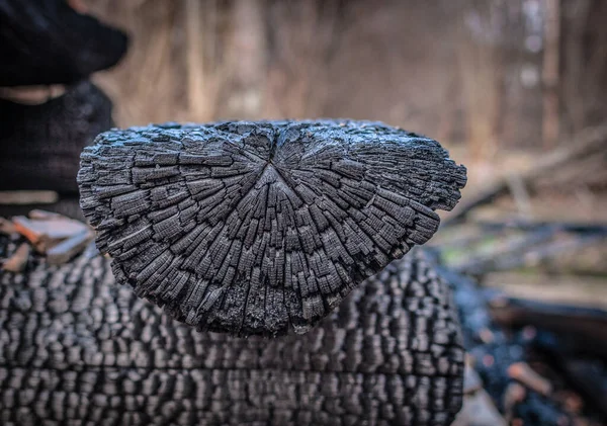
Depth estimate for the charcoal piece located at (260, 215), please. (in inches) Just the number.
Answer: 13.6
